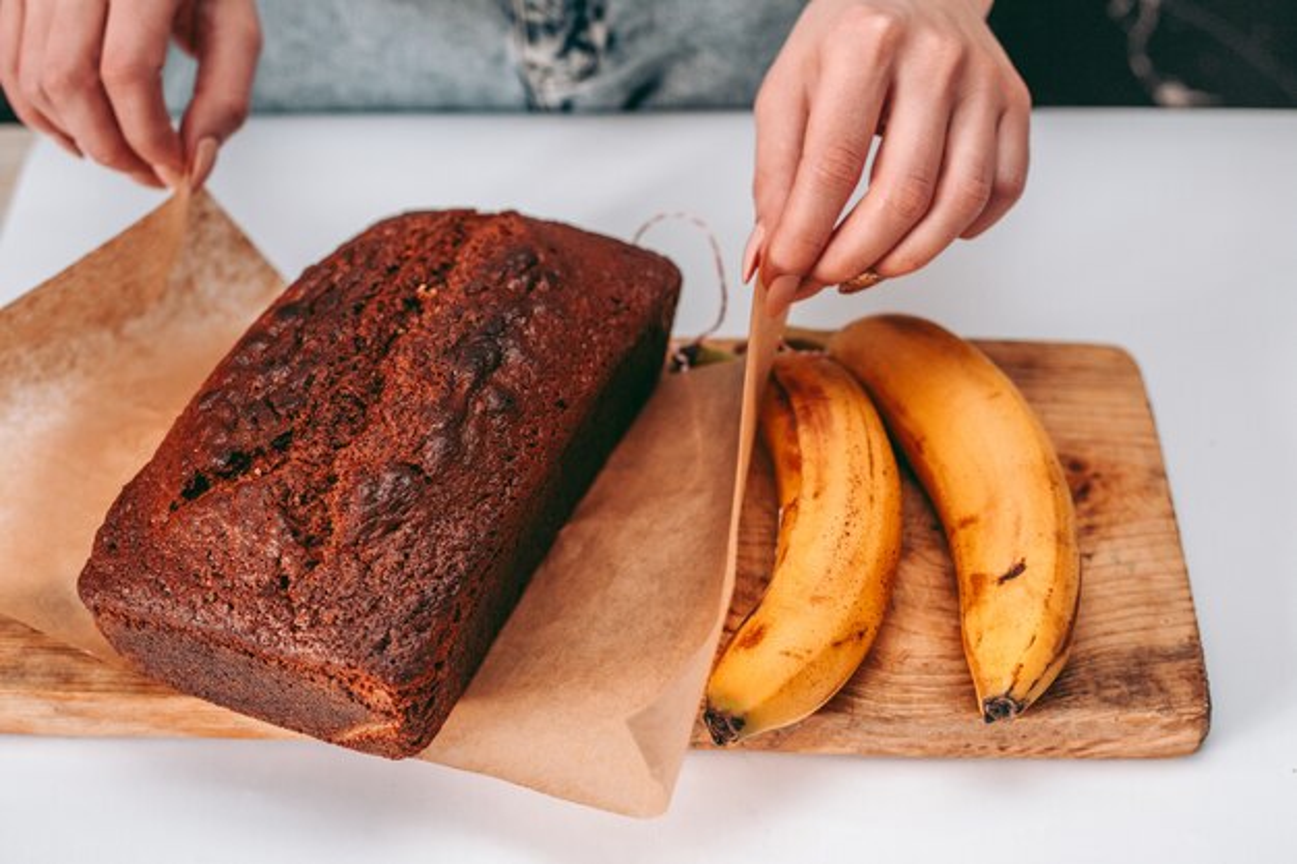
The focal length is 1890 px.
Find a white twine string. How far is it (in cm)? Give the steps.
Location: (722, 282)
Edges: (684, 212), (693, 363)
Span in the image = √((693 − 684)² + (363 − 212)²) = 151 px
Actual span ≈ 5.8 cm
Depth = focal length × actual span / span in the image = 1890 × 5.8 / 151 = 72.6 cm
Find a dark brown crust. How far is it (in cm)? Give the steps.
Location: (380, 473)
Edges: (173, 684), (612, 241)
Span in the image = √((612 − 173)² + (684 − 241)²) = 624 px
Actual span ≈ 20.3 cm
Depth = focal length × actual span / span in the image = 1890 × 20.3 / 624 = 61.5 cm
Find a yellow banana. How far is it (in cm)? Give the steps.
Location: (983, 498)
Edges: (904, 315), (1049, 684)
Span in the image = √((1049 − 904)² + (684 − 315)²) = 396 px
Actual span ≈ 13.5 cm
Depth = focal length × actual span / span in the image = 1890 × 13.5 / 396 = 64.4 cm
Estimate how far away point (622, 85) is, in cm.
83.8
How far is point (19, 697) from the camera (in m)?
0.63
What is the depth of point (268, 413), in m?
0.62
